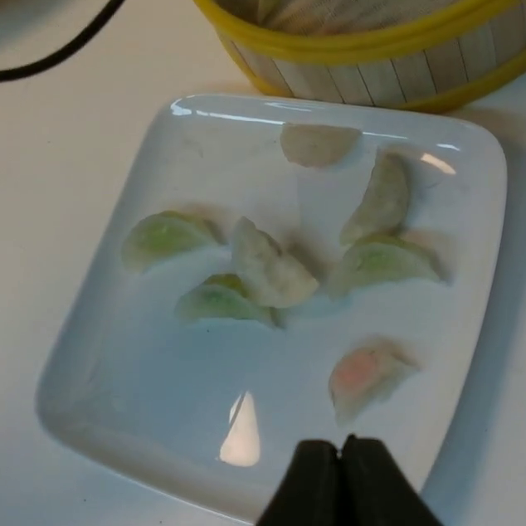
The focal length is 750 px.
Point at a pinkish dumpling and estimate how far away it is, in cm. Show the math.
Location: (361, 375)
Edge pixels: (332, 399), (401, 349)
Apparent span = √((401 − 332)² + (399 − 349)²) = 85 px
True span ≈ 4.4 cm
Distance = focal length × true span / apparent span = 750 × 4.4 / 85 = 38.8 cm
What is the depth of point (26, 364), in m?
0.486
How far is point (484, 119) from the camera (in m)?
0.420
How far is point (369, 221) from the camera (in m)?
0.397
